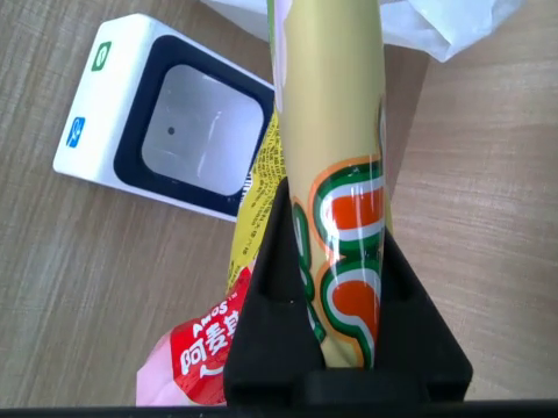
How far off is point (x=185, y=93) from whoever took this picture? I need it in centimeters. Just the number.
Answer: 25.1
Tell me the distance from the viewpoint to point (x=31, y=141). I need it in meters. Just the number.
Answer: 0.242
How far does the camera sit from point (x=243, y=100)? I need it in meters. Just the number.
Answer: 0.275
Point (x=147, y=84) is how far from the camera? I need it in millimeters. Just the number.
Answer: 233
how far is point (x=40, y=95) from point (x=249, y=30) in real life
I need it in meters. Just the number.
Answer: 0.161
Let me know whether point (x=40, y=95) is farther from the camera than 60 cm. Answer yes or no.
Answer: No.
